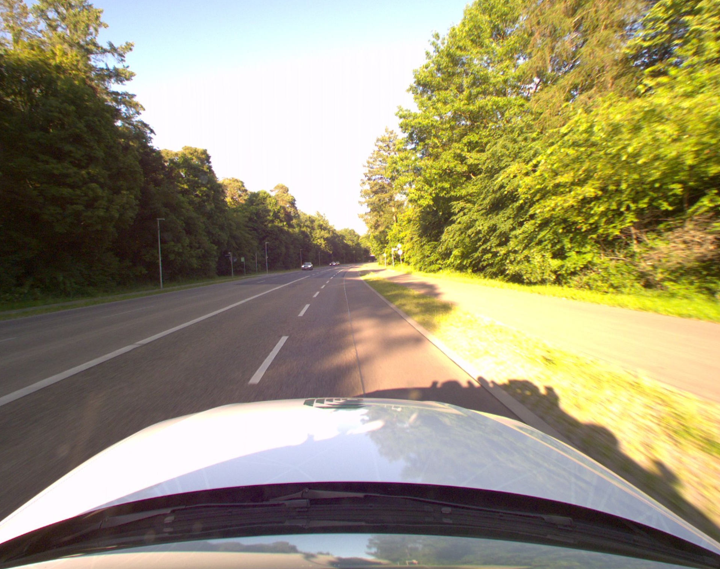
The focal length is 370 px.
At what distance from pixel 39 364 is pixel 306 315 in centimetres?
632

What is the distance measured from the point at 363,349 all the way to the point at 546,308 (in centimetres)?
679

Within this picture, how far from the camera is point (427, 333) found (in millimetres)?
8173

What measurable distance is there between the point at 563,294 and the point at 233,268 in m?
51.2

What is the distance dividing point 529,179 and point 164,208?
2821 centimetres

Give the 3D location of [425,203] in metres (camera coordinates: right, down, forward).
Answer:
(4.10, -5.24, 23.94)

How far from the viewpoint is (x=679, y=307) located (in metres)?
9.41

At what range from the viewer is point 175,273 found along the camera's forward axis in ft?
114

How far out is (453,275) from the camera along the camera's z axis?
29145 millimetres

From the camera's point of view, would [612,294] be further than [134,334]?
Yes

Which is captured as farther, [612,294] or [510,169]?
[510,169]

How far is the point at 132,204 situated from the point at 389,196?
5462 cm

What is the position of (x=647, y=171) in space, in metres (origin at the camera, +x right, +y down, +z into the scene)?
(7.45, -2.95, 10.09)

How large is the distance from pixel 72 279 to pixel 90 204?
4.71 metres

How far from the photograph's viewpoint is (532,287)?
15.5 m

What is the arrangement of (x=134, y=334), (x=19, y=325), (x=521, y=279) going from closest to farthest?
(x=134, y=334) < (x=19, y=325) < (x=521, y=279)

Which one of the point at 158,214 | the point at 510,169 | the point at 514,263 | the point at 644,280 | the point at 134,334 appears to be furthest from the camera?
the point at 158,214

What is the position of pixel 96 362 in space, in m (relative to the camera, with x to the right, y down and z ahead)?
(-4.31, 1.25, 5.68)

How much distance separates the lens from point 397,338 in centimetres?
778

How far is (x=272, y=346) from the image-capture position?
22.6ft

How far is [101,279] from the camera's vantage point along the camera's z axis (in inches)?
892

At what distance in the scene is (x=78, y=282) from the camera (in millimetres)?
20360

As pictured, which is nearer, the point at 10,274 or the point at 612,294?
the point at 612,294
